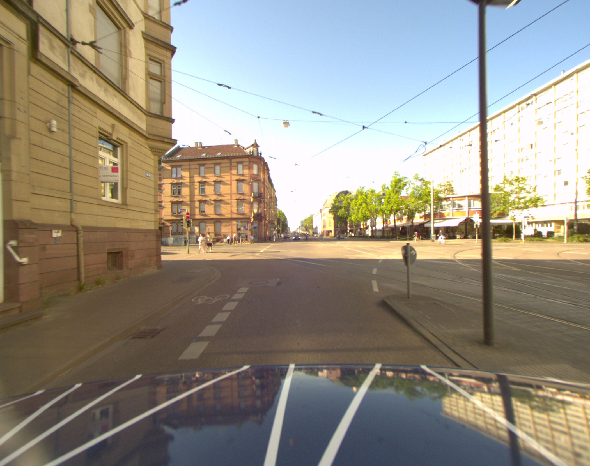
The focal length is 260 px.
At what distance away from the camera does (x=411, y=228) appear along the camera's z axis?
2222 inches

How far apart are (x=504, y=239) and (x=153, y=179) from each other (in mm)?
57495

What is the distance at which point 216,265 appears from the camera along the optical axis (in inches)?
545

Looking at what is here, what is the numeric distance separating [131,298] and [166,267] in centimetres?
647

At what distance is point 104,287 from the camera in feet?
24.7

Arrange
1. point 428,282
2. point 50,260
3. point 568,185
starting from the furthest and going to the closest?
point 568,185 > point 428,282 > point 50,260

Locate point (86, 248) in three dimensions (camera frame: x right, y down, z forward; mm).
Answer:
(-5766, 420, 7007)

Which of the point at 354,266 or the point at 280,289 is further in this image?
the point at 354,266

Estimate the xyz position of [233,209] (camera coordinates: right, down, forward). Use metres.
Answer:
(-11.83, -4.50, 49.08)

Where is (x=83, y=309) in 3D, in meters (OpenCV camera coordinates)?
(-4.78, 1.74, 5.70)

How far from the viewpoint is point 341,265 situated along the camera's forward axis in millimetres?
17163

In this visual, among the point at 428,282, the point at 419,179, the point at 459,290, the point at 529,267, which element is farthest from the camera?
the point at 419,179

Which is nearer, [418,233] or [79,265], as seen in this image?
[79,265]

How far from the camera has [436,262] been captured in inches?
708

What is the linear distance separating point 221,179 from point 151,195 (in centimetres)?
4086

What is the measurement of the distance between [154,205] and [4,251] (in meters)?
6.69

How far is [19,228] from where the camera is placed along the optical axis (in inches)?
175

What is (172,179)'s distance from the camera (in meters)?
50.7

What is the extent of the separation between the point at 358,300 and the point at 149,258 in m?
8.18

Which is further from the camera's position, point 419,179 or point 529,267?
point 419,179

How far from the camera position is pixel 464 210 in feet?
151

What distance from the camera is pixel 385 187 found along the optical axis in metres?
66.0

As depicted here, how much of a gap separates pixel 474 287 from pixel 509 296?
1.44m
